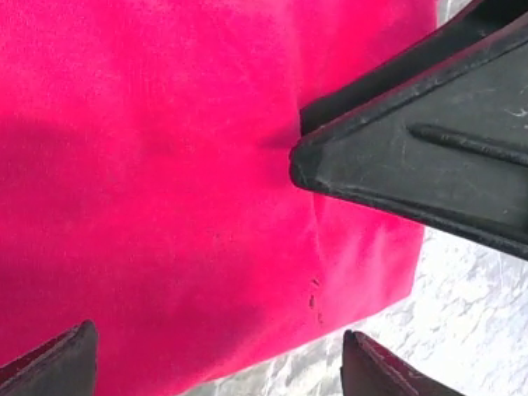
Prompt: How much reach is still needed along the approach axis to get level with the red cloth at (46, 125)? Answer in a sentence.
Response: For the fingertips to be even with the red cloth, the arm must advance 3.7 centimeters.

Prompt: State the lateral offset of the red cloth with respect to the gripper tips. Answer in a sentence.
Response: The lateral move that lines the hand up with the red cloth is 4.4 centimeters left.

